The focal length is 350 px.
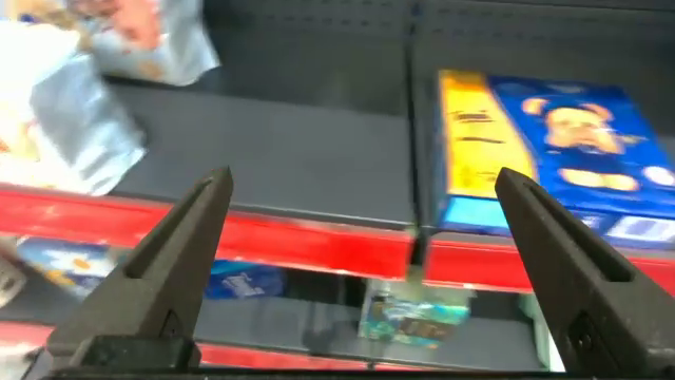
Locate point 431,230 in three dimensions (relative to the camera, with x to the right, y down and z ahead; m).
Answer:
(0.072, 0.031, 0.265)

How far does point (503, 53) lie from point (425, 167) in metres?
0.237

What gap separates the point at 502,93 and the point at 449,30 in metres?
0.191

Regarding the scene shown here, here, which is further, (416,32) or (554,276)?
(416,32)

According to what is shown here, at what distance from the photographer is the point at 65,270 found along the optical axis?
537 mm

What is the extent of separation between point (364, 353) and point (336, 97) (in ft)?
1.465

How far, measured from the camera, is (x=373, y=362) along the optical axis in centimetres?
59.2

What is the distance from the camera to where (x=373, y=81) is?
1.274 ft

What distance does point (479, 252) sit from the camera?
0.265 m

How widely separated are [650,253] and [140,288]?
0.319 metres

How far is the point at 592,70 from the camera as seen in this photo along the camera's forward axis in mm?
408

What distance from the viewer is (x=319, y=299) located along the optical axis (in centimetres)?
65.6

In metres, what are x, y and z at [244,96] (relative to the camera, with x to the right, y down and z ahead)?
(-0.097, -0.098, 0.365)

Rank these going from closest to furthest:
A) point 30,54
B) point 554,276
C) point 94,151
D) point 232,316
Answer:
1. point 554,276
2. point 30,54
3. point 94,151
4. point 232,316

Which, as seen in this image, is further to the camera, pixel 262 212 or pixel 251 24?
pixel 251 24

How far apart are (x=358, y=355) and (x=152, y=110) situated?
493 mm

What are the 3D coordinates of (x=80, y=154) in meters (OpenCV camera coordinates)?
(-0.180, -0.025, 0.244)

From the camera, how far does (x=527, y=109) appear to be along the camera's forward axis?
0.923 feet

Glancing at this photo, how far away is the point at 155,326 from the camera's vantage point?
0.070 metres

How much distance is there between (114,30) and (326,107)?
0.215m

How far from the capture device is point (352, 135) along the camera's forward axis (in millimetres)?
331

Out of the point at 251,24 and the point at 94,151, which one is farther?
the point at 251,24

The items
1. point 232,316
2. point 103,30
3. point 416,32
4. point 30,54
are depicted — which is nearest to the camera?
point 30,54
